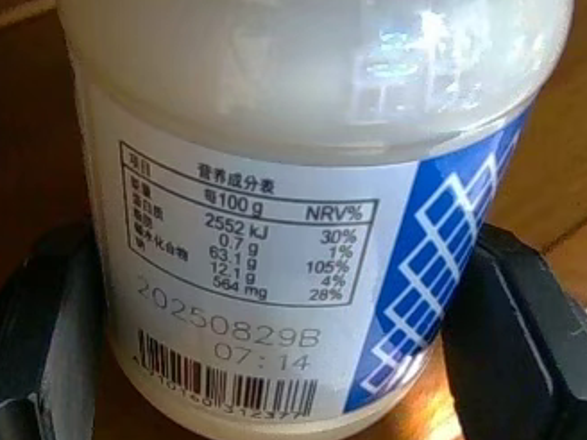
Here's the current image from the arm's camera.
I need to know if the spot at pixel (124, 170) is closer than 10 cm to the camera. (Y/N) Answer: Y
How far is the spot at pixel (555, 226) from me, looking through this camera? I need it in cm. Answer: about 14.5 cm
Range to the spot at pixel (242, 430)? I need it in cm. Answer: about 9.9 cm
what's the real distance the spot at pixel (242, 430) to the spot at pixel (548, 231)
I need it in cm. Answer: about 7.8 cm
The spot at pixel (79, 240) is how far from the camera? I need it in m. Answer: about 0.095 m
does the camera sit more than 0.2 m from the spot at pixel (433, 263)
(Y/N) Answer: N
